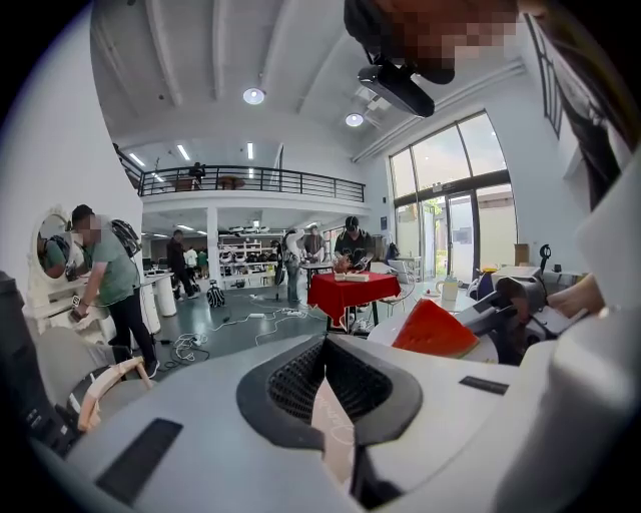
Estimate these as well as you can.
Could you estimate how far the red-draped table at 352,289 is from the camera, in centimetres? 128.4
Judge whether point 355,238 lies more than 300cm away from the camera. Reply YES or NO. NO
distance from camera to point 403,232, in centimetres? 454.6
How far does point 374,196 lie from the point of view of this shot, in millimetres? 5081
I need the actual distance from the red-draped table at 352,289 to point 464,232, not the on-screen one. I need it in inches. 147.4
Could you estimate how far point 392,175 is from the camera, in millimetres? 4558
